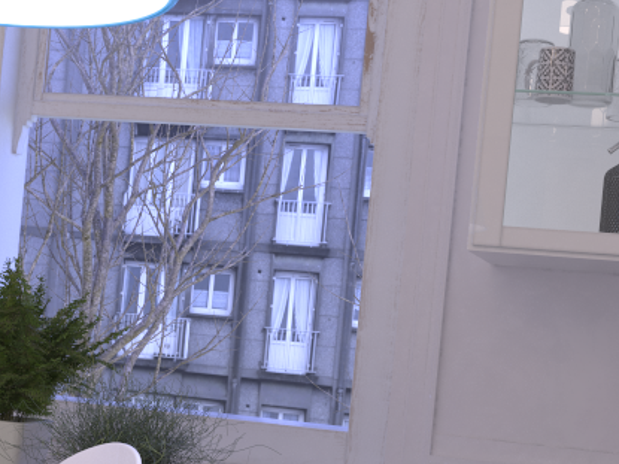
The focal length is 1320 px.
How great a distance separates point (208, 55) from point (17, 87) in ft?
1.77

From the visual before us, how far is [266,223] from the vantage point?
677 cm

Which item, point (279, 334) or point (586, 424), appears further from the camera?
point (279, 334)

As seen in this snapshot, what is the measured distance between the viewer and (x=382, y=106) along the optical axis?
128 inches

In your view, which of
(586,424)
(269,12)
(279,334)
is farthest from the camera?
(279,334)

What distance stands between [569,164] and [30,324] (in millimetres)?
1153

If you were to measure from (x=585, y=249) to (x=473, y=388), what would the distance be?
1.85 feet

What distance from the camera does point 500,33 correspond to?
108 inches

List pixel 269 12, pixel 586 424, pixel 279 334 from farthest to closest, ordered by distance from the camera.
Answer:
pixel 279 334 > pixel 269 12 > pixel 586 424

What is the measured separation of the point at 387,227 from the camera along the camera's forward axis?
3214 mm

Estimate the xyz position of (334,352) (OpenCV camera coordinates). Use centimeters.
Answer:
(13, 61, 661)

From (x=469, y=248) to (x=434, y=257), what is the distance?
1.32 ft

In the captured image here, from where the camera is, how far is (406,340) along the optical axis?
3135 mm

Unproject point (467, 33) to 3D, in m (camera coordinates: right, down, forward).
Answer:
(0.37, -0.46, 3.15)

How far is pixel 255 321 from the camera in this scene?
6737 millimetres

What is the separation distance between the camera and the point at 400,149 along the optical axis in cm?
322

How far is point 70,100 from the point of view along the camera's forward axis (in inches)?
141

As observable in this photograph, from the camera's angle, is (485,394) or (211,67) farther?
(211,67)

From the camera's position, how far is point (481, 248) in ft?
8.93

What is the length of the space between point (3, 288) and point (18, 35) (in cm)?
115

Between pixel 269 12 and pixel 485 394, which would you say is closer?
pixel 485 394

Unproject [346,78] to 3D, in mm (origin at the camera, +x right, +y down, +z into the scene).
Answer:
(95, -386, 3397)

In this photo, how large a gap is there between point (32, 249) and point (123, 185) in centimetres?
62
